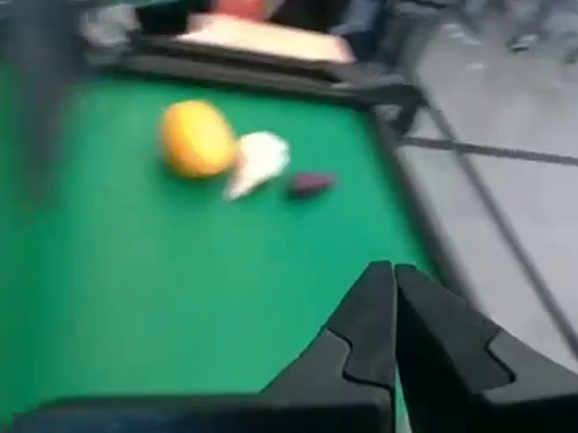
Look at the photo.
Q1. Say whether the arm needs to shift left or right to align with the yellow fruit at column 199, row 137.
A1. left

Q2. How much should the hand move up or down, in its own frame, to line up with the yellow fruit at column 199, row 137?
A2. down 2.1 inches

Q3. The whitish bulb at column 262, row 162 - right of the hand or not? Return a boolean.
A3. false

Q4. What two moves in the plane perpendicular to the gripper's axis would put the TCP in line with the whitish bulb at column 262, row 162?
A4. left 3.3 inches, down 3.2 inches

